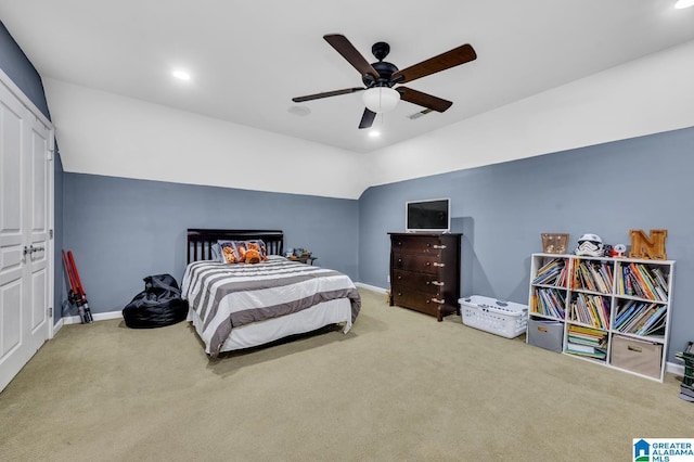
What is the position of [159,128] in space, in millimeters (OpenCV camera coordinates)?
(-2369, -1298, 3682)

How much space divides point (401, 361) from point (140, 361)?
96.2 inches

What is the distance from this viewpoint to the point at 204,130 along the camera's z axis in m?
3.92

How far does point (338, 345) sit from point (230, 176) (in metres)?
3.16

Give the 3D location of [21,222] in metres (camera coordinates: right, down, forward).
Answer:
(-2.78, -0.07, 2.48)

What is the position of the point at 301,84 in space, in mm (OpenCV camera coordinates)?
(-458, -1495, 2959)

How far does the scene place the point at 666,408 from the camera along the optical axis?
6.88ft

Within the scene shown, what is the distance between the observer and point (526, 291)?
372 cm

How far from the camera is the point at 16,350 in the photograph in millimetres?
2385

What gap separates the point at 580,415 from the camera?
200 cm

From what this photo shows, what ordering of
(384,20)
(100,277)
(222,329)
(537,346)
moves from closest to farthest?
(384,20) < (222,329) < (537,346) < (100,277)

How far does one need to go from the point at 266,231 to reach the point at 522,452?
177 inches

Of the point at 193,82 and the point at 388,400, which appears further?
the point at 193,82

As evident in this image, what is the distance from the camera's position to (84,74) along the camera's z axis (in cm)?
286

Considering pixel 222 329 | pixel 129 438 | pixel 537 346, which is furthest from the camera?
pixel 537 346

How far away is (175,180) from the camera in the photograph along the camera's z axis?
4.35 metres

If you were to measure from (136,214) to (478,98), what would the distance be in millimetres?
4690

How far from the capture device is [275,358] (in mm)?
2811

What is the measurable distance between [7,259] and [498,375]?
13.4 feet

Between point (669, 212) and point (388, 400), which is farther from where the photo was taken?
point (669, 212)

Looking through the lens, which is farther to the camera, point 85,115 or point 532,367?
point 85,115

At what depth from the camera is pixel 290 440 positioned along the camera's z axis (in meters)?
1.74

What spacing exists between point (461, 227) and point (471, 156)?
41.6 inches
